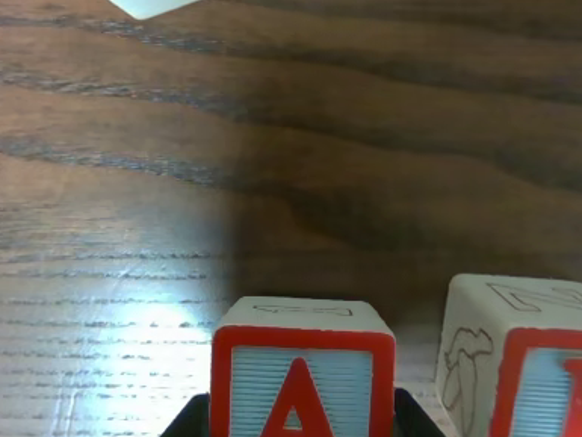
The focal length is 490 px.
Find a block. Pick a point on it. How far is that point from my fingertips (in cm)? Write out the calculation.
Where the fingertips would meet: pixel (290, 432), depth ≈ 9.5 cm
Block: pixel (301, 415), depth ≈ 8.2 cm
Forward = object depth − fingertip depth = 8.2 − 9.5 = -1.3 cm
Right of the fingertips ≈ 0.2 cm
Down from the fingertips ≈ -0.8 cm
Total distance = √(forward² + right² + down²) = √((-1.3)² + 0.2² + (-0.8)²) = 1.5 cm
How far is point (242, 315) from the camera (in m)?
0.088
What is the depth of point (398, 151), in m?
0.103
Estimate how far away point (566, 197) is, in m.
0.104
